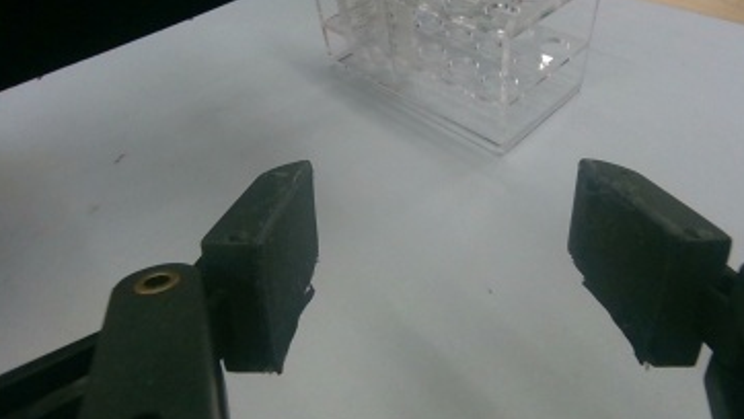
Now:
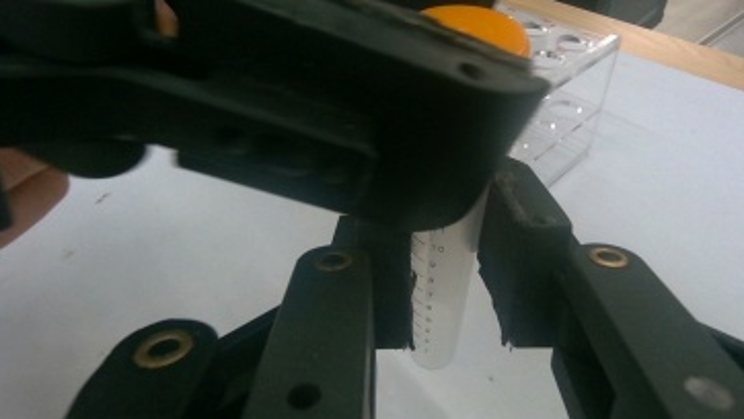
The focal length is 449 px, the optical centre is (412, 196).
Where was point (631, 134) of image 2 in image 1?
[623, 70]
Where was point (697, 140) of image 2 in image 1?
[687, 71]
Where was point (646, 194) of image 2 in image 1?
[636, 123]
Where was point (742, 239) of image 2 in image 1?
[728, 158]
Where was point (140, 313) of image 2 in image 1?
[165, 254]
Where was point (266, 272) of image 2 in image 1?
hidden
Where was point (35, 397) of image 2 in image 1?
[80, 327]
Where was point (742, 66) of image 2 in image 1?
[737, 1]
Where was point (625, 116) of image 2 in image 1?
[617, 53]
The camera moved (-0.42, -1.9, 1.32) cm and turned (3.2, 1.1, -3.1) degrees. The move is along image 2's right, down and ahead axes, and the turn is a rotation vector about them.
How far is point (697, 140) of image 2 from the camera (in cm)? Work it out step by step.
In image 1: (687, 71)
Lens distortion: small
Corrected for the turn = (687, 71) rotated by (-3.2, -1.1, 3.1) degrees = (677, 113)
Parallax in y = 113 - 140 = -27 px
Pixels from centre = 113 - 196 = -83 px
Depth = (focal length * move down - pixels from centre * move ahead) / parallax = (449 * (-1.9) - (-83) * 1.32) / (-27) = (-853.1 - (-109.56)) / (-27) = -743.54 / (-27) = 27.5 cm
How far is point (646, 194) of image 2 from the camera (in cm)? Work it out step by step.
In image 1: (636, 123)
Lens distortion: small
Corrected for the turn = (636, 123) rotated by (-3.2, -1.1, 3.1) degrees = (627, 161)
Parallax in y = 161 - 194 = -33 px
Pixels from centre = 161 - 196 = -35 px
Depth = (focal length * move down - pixels from centre * move ahead) / parallax = (449 * (-1.9) - (-35) * 1.32) / (-33) = (-853.1 - (-46.2)) / (-33) = -806.9 / (-33) = 24.5 cm
